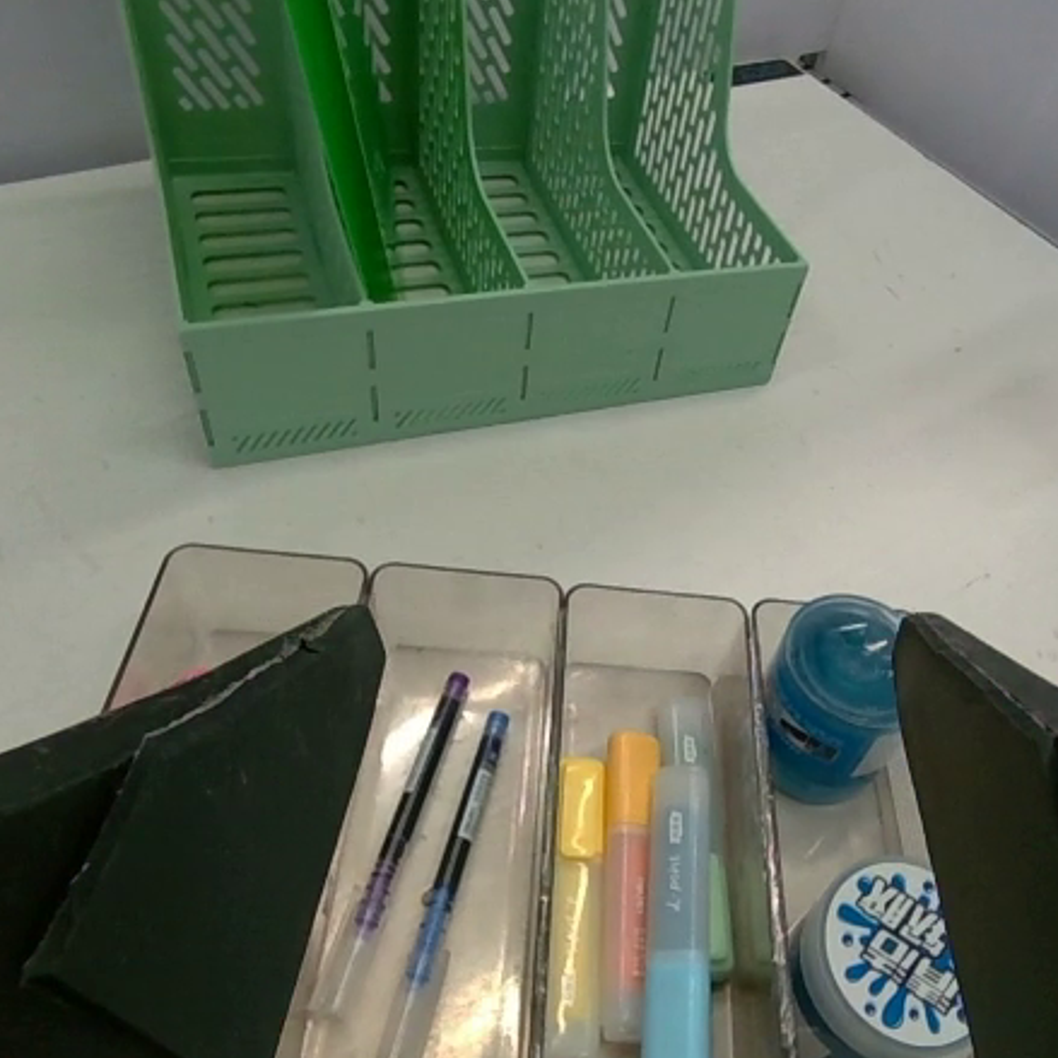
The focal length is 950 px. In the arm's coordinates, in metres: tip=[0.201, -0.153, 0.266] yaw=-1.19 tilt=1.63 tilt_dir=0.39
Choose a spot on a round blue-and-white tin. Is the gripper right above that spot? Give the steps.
Round blue-and-white tin: at (888, 962)
Spot straight below the gripper: (515, 1047)
Offset right in the image: about 0.115 m
Offset up in the image: about 0.014 m
Image right, in the arm's axes = (cos(yaw), sin(yaw)) = (cos(-1.19), sin(-1.19)) = (0.372, -0.928)
Image up, in the arm's axes = (-sin(yaw), cos(yaw)) = (0.928, 0.372)
Move = offset right * image right + offset up * image up = 0.115 * (0.372, -0.928) + 0.014 * (0.928, 0.372) = (0.056, -0.102) m
Goal = tip + move = (0.201, -0.153) + (0.056, -0.102) = (0.257, -0.255) m
Distance to move = sqrt(0.056^2 + (-0.102)^2) = 0.116 m
Lined up (within 0.02 m)? 0.116 >= 0.02, so no
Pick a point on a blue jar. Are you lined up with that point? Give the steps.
Blue jar: at (842, 685)
Spot straight below the gripper: (515, 1047)
Offset right in the image: about 0.108 m
Offset up in the image: about 0.115 m
Image right, in the arm's axes = (cos(yaw), sin(yaw)) = (cos(-1.19), sin(-1.19)) = (0.372, -0.928)
Image up, in the arm's axes = (-sin(yaw), cos(yaw)) = (0.928, 0.372)
Move = offset right * image right + offset up * image up = 0.108 * (0.372, -0.928) + 0.115 * (0.928, 0.372) = (0.147, -0.057) m
Goal = tip + move = (0.201, -0.153) + (0.147, -0.057) = (0.348, -0.210) m
Distance to move = sqrt(0.147^2 + (-0.057)^2) = 0.158 m
Lined up (within 0.02 m)? 0.158 >= 0.02, so no
